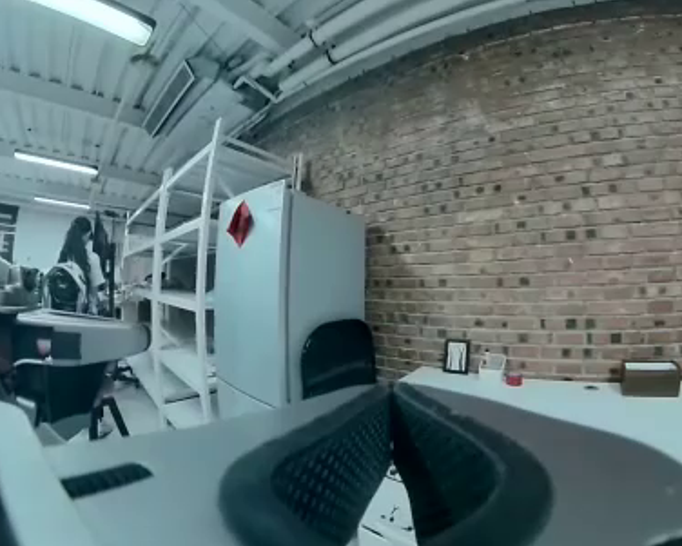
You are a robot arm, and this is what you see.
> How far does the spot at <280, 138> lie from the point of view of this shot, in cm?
204.5 cm
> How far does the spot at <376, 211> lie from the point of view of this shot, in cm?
141.3 cm
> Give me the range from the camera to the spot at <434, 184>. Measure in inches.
47.0 in
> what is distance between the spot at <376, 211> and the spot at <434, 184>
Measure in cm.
34.6 cm
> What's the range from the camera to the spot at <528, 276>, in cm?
91.9 cm
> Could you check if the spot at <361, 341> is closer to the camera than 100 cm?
no
